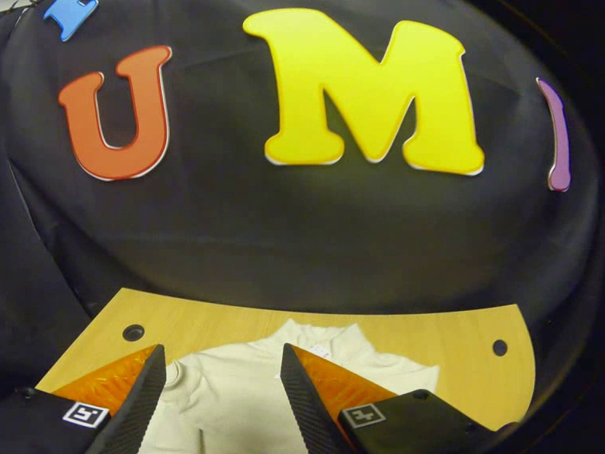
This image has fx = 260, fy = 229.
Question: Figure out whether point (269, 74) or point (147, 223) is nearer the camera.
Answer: Closer: point (269, 74)

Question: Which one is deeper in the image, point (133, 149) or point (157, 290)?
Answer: Point (157, 290), by depth.

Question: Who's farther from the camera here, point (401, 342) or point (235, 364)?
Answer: Point (401, 342) is the farther one.

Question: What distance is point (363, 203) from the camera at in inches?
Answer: 17.2 inches from the camera.

